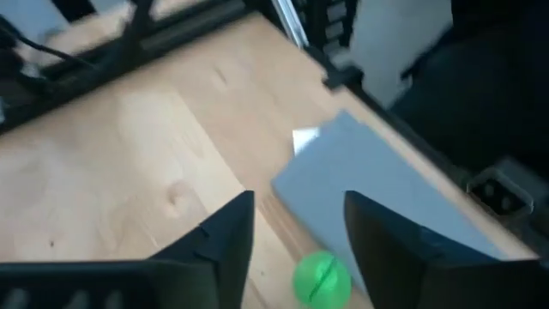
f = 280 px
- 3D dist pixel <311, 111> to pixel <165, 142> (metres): 0.186
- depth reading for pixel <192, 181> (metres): 0.313
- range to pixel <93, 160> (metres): 0.336
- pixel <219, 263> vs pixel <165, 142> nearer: pixel <219, 263>
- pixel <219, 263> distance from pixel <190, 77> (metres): 0.375
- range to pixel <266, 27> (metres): 0.435
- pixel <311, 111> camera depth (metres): 0.349
